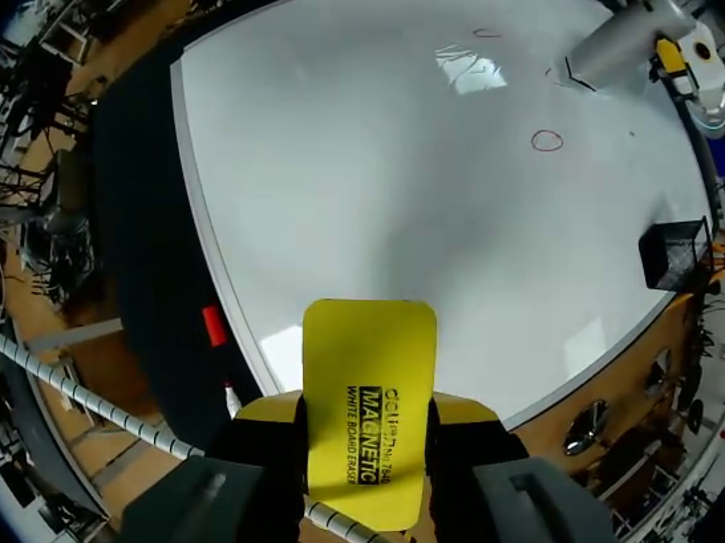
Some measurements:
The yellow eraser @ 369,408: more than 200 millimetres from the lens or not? no
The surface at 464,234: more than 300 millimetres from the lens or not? no
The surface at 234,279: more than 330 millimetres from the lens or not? no
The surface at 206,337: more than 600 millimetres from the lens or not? no
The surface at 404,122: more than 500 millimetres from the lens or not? no
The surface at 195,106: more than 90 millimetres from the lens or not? yes
